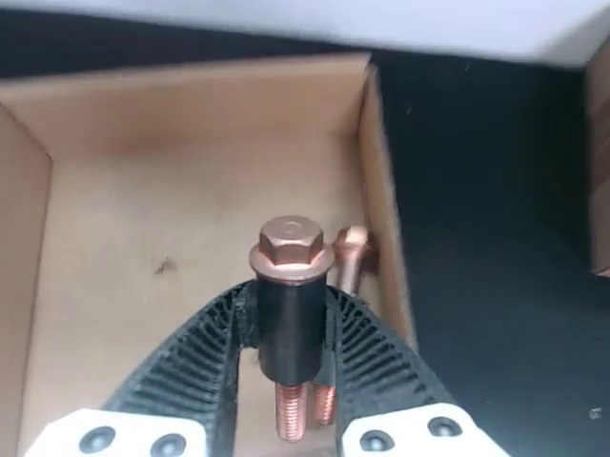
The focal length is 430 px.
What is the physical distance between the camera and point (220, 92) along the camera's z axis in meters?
0.228

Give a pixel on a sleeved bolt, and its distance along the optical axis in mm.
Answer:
(291, 256), 113 mm

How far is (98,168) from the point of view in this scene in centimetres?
26.3

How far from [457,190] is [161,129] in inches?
6.82

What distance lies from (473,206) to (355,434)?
19.1cm

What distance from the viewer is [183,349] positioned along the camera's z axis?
0.098 metres

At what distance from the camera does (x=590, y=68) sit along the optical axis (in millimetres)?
260

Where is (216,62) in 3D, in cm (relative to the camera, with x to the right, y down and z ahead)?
(-5.6, -10.5, 28.5)

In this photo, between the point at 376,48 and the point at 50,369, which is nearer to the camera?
the point at 50,369

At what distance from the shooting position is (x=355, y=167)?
25.3cm

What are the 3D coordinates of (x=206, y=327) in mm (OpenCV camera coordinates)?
(-24, 26, 107)

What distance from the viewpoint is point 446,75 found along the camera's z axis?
0.276 meters

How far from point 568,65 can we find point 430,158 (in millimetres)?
111

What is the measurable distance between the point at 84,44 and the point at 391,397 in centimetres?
30.8

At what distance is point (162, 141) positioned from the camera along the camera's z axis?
261mm

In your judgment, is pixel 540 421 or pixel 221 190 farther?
pixel 221 190

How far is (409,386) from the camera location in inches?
3.57
